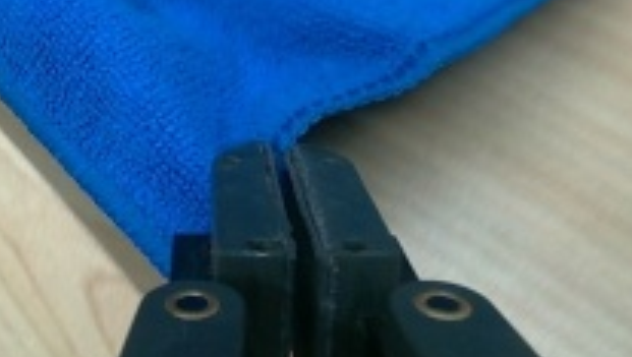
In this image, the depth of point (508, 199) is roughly 0.143m.
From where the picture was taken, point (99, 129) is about 0.135m away.
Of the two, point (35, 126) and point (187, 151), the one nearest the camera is point (187, 151).
